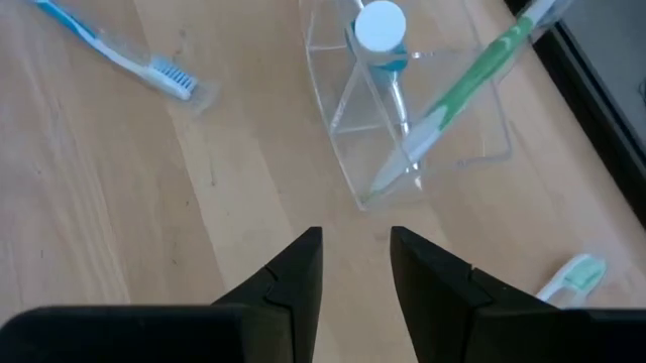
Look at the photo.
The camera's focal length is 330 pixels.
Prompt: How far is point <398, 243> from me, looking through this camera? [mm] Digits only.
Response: 95

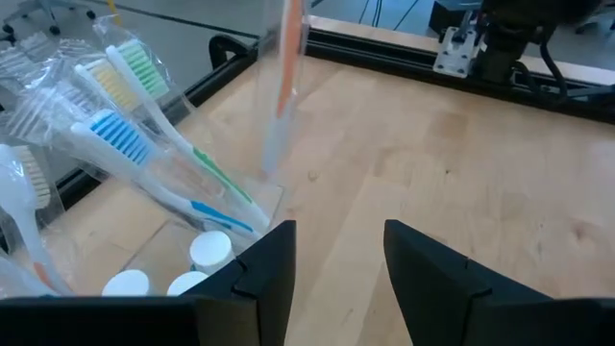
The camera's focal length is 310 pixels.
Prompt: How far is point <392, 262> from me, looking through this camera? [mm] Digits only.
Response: 96

